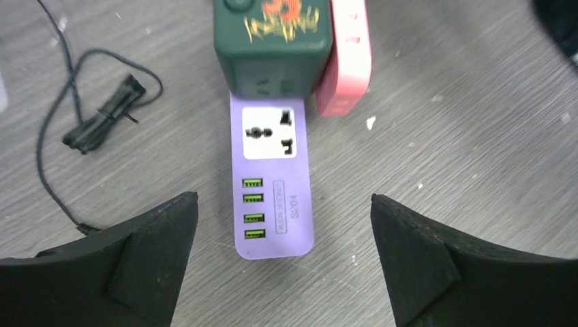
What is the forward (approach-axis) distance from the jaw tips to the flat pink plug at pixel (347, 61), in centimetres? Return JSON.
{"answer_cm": 4.7}
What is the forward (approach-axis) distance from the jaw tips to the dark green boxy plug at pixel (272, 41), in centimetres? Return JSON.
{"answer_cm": 4.8}
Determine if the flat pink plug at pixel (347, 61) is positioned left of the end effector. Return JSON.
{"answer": false}
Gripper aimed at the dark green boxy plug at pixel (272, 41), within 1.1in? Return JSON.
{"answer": false}
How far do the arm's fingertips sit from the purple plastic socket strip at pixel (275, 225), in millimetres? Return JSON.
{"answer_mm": 36}
